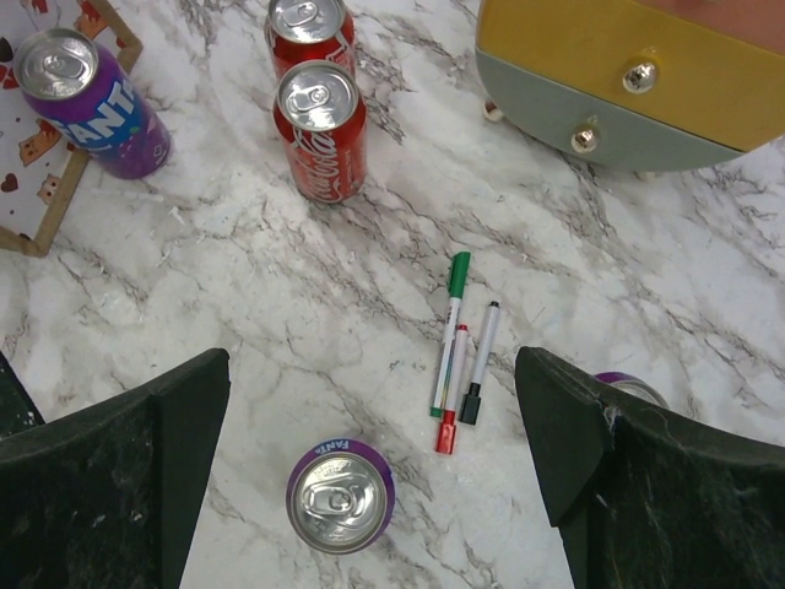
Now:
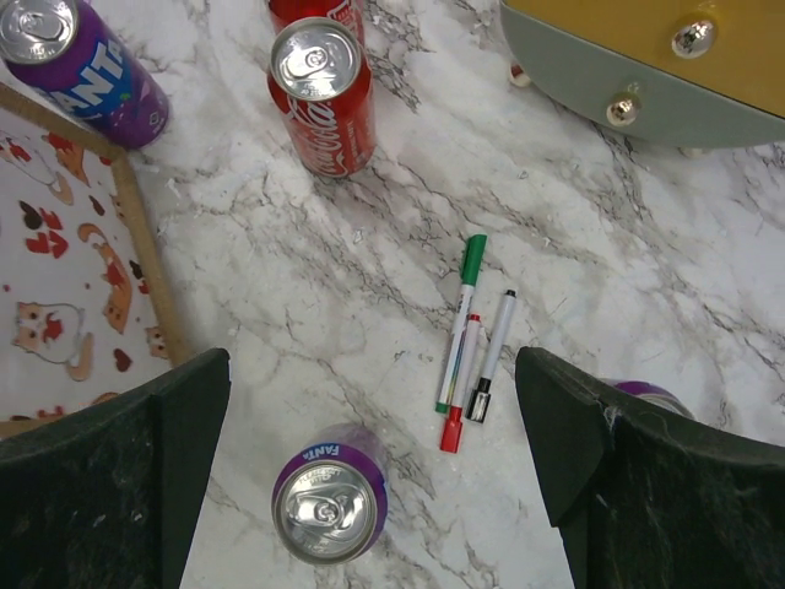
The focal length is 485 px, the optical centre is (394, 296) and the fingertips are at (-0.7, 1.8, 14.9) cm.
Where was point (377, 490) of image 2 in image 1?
[386, 480]
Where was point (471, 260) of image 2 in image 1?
[457, 276]
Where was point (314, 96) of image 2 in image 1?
[317, 127]
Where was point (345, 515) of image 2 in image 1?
[357, 504]
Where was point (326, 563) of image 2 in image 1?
[340, 552]
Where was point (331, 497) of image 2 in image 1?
[344, 487]
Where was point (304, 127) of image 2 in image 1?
[307, 154]
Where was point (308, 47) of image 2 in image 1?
[311, 85]
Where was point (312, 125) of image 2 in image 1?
[314, 153]
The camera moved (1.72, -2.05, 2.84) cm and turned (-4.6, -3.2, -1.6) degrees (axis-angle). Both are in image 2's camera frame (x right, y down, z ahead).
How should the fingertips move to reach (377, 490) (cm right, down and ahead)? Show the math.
In image 1: (386, 480)
Lens distortion: small
With the camera's turn undone = (386, 480) rotated by (4.6, 3.2, 1.6) degrees = (408, 437)
Shift in y = 437 - 490 = -53 px
Pixels from centre = 437 - 296 = 141 px
Depth = (focal length * move down - pixels from centre * move ahead) / shift = (485 * (-2.05) - 141 * 2.84) / (-53) = (-994.25 - 400.44) / (-53) = -1394.69 / (-53) = 26.3 cm
Right of the camera = (x - centre x) * depth / focal length = (377 - 394) * 26.3 / 485 = -0.9 cm
Down from the camera = (y - centre y) * depth / focal length = (490 - 296) * 26.3 / 485 = 10.5 cm
From the fingertips = (right, down, depth) - fingertips = (-0.9, 10.5, 26.3) - (-0.7, 1.8, 14.9) = (-0.2, 8.7, 11.4) cm
If I closed now, would that point be between the fingertips? no
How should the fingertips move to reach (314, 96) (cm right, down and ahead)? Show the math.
In image 1: (317, 127)
Lens distortion: small
With the camera's turn undone = (317, 127) rotated by (4.6, 3.2, 1.6) degrees = (348, 82)
Shift in x = 348 - 314 = 34 px
Pixels from centre = 348 - 394 = -46 px
Depth = (focal length * move right - pixels from centre * move ahead) / shift = (485 * 1.72 - (-46) * 2.84) / 34 = (834.2 - (-130.64)) / 34 = 964.84 / 34 = 28.4 cm
Right of the camera = (x - centre x) * depth / focal length = (314 - 394) * 28.4 / 485 = -4.7 cm
Down from the camera = (y - centre y) * depth / focal length = (96 - 296) * 28.4 / 485 = -11.7 cm
From the fingertips = (right, down, depth) - fingertips = (-4.7, -11.7, 28.4) - (-0.7, 1.8, 14.9) = (-4.0, -13.5, 13.5) cm
If I closed now, would that point be between the fingertips? no
